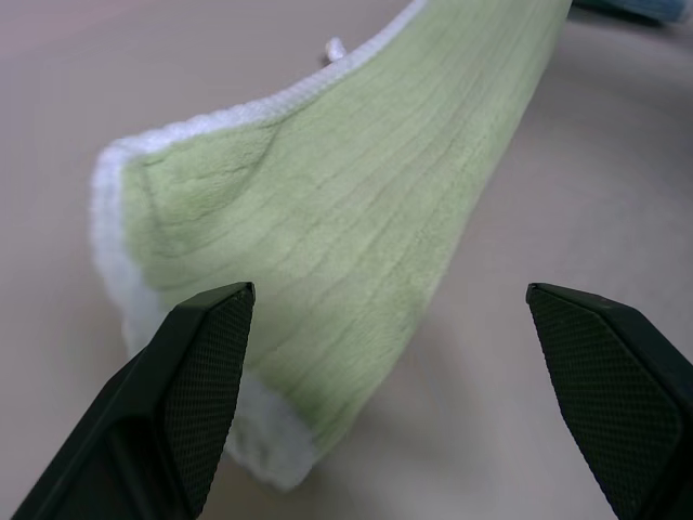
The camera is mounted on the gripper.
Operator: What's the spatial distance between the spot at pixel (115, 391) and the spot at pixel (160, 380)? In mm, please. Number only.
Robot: 7
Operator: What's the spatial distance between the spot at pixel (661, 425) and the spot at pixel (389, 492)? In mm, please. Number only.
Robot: 82
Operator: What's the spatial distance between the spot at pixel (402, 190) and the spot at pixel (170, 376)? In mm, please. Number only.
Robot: 150
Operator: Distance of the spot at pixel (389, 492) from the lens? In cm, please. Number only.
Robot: 12.2
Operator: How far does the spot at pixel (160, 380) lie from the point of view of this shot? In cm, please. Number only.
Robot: 6.1
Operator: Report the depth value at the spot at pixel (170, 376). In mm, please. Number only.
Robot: 62
